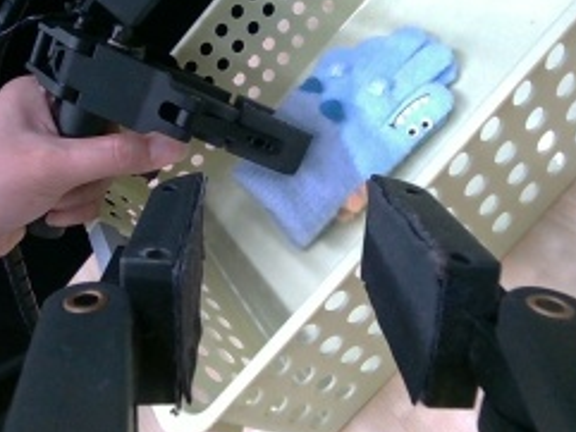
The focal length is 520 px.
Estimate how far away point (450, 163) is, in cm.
15.8
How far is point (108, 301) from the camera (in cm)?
6.8
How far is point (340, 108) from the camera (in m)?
0.279
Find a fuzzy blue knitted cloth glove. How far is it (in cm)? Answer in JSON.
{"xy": [369, 101], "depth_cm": 27.6}
